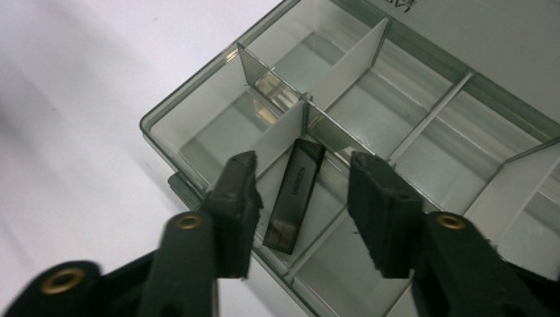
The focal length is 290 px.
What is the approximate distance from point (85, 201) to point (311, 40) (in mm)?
172

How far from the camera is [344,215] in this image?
0.155 metres

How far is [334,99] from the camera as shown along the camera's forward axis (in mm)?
178

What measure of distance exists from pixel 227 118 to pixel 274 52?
0.163 ft

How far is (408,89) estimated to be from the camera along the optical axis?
0.582 feet

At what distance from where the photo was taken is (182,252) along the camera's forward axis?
57mm

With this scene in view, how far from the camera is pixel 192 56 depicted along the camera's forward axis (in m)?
0.196

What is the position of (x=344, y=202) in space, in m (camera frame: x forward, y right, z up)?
(0.158, 0.036, -0.025)

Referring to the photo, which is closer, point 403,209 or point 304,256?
point 403,209

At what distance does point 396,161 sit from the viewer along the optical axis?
16.3cm

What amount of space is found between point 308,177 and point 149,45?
5.77 inches

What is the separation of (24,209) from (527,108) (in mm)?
269

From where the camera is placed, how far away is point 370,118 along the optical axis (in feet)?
0.569

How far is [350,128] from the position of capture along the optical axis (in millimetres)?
173

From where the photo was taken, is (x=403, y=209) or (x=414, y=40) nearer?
(x=403, y=209)

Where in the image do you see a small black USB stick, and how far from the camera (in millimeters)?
(297, 194), 150 millimeters

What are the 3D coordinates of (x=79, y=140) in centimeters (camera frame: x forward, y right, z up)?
(17.9, -12.5, 1.1)

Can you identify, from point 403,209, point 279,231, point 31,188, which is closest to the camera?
point 403,209
